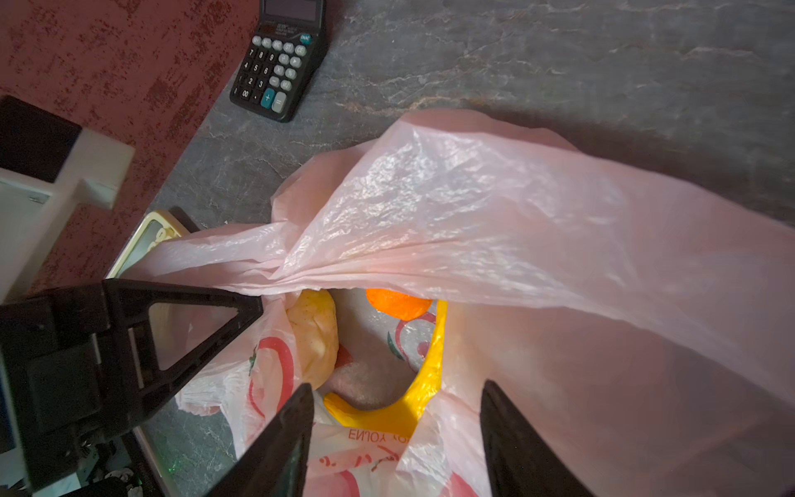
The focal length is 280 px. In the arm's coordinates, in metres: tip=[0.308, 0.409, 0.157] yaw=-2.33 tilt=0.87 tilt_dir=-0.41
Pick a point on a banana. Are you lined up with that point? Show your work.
Banana: pixel (426, 387)
Where the gripper would land if it went straight down: (437, 378)
Offset right in the image ≈ -0.015 m
Offset up in the image ≈ -0.009 m
Image right, in the arm's axes = (cos(yaw), sin(yaw)) = (cos(-2.33), sin(-2.33)) = (-0.688, -0.725)
Image up, in the arm's axes = (-sin(yaw), cos(yaw)) = (0.725, -0.688)
Move = offset right × image right + offset up × image up = -0.015 × (-0.688, -0.725) + (-0.009) × (0.725, -0.688) = (0.004, 0.017) m
New position = tip + move = (0.308, 0.409) + (0.004, 0.017) = (0.312, 0.426) m
Length of the move = √(0.004² + 0.017²) = 0.017 m
Lined up (within 0.02 m)? 0.017 < 0.02, so yes
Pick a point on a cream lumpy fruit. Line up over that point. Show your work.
Cream lumpy fruit: pixel (314, 336)
Where the gripper would land if it went straight down: (437, 378)
Offset right in the image ≈ -0.092 m
Offset up in the image ≈ 0.023 m
Image right, in the arm's axes = (cos(yaw), sin(yaw)) = (cos(-2.33), sin(-2.33)) = (-0.688, -0.725)
Image up, in the arm's axes = (-sin(yaw), cos(yaw)) = (0.725, -0.688)
Move = offset right × image right + offset up × image up = -0.092 × (-0.688, -0.725) + 0.023 × (0.725, -0.688) = (0.080, 0.051) m
New position = tip + move = (0.308, 0.409) + (0.080, 0.051) = (0.388, 0.460) m
Length of the move = √(0.080² + 0.051²) = 0.095 m
Lined up before moving (within 0.02 m)? 0.095 ≥ 0.02, so no
